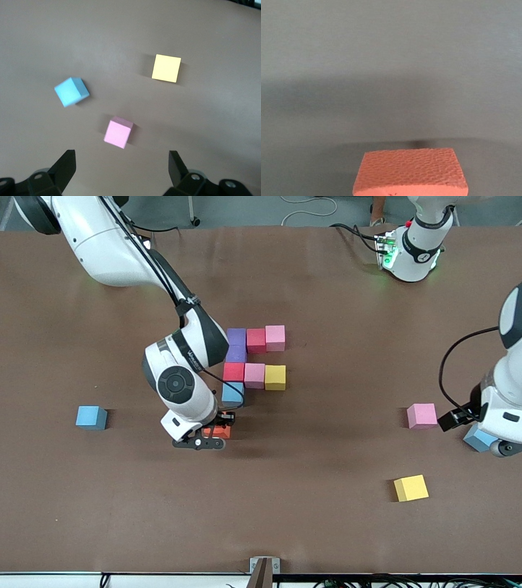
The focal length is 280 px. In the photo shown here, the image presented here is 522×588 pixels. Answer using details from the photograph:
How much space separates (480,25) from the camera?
21.4 cm

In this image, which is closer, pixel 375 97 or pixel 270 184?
pixel 375 97

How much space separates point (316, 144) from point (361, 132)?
42 millimetres

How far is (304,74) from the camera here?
0.802ft

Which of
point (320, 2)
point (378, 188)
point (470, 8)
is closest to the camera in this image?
point (378, 188)

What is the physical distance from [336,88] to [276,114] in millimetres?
59

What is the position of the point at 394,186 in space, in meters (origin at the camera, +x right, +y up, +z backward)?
(0.001, -0.041, -0.130)

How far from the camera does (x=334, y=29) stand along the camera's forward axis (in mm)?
236

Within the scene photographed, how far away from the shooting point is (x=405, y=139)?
0.235 metres

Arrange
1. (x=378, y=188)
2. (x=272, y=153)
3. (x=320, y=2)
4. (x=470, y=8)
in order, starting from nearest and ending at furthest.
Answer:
(x=378, y=188) → (x=470, y=8) → (x=320, y=2) → (x=272, y=153)

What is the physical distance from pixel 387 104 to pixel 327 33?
0.244ft

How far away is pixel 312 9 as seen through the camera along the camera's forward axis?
0.778 feet

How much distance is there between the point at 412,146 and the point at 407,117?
25 millimetres

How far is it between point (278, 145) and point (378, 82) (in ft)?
0.346

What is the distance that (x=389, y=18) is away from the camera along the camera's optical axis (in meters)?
0.227

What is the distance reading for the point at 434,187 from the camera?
12.8cm

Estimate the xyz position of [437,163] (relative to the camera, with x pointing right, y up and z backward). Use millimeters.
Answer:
(26, -37, -156)

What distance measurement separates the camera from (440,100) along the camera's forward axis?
0.226 meters

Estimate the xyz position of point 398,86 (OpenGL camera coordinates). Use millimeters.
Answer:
(6, 9, -231)

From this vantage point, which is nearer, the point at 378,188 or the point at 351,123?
the point at 378,188

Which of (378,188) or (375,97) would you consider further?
(375,97)

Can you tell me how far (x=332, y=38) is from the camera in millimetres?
237

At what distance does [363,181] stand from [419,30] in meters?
0.131
